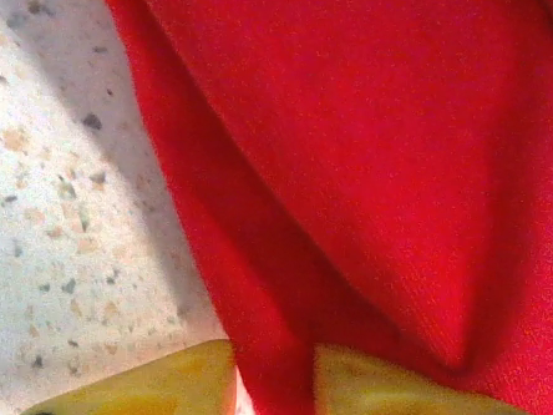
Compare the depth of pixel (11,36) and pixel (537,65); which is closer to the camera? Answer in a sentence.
Measured from the camera, the closer of pixel (11,36) and pixel (537,65) is pixel (11,36).
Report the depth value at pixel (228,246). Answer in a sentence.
Relative to the camera, pixel (228,246) sits at a depth of 3.2 inches.
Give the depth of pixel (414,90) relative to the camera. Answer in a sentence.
The distance from the camera to pixel (414,90) is 3.4 inches.
